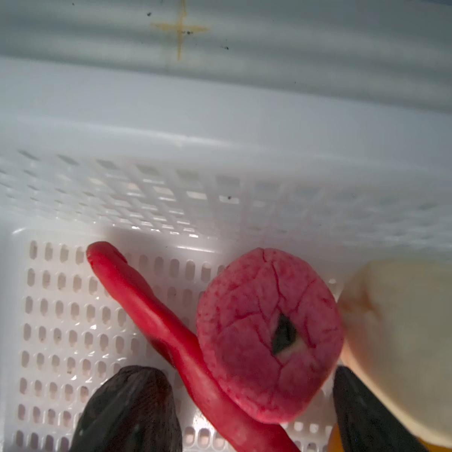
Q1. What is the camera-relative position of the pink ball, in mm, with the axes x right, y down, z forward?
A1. (10, 34, 95)

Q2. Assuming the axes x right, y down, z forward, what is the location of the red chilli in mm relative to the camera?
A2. (-35, 45, 127)

